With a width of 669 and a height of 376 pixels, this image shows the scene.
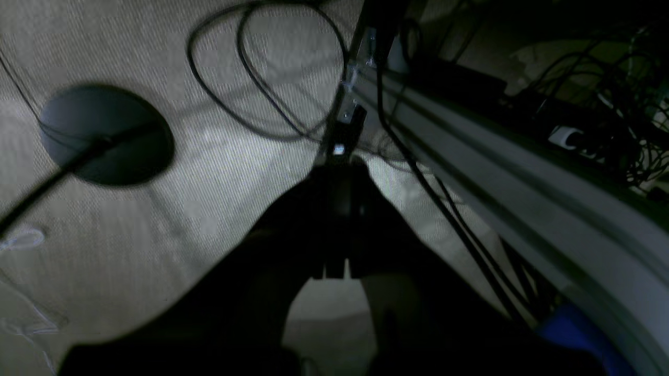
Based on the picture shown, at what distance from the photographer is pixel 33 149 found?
0.614 m

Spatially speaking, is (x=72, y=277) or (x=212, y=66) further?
(x=72, y=277)

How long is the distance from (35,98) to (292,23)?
54.5 cm

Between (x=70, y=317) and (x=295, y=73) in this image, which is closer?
(x=295, y=73)

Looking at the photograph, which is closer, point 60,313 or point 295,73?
point 295,73

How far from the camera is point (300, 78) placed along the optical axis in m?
0.625

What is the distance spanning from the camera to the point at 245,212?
0.783 meters

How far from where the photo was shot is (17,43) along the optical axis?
0.515m

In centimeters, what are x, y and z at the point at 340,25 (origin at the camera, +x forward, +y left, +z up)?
(58.3, -0.1, 34.2)

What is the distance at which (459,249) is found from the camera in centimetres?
100.7

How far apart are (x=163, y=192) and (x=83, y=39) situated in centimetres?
35.1

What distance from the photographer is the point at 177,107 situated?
2.032 feet

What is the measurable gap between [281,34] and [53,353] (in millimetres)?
1326

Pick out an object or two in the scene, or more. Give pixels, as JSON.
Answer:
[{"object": "metal rail", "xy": [523, 177]}]

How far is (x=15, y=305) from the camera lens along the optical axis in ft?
2.754

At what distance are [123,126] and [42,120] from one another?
152 millimetres

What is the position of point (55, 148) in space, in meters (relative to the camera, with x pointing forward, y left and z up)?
(0.604, 0.615, 0.093)

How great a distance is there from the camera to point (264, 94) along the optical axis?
631 millimetres
